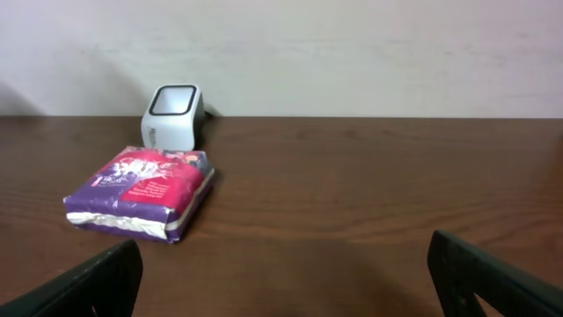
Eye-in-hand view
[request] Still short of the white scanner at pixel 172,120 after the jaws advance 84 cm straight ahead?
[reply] Nope.
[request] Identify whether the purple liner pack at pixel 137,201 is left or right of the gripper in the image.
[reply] Left.
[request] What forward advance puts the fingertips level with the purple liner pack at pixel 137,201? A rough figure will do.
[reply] 18 cm.
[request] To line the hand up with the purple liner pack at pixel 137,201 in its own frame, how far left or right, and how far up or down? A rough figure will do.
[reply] Left 15 cm; down 9 cm.
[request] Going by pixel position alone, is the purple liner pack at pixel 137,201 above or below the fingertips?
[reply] Above.
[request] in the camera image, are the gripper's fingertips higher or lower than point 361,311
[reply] Higher.
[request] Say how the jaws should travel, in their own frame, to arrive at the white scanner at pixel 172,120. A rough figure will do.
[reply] Left 18 cm; down 7 cm; forward 37 cm.
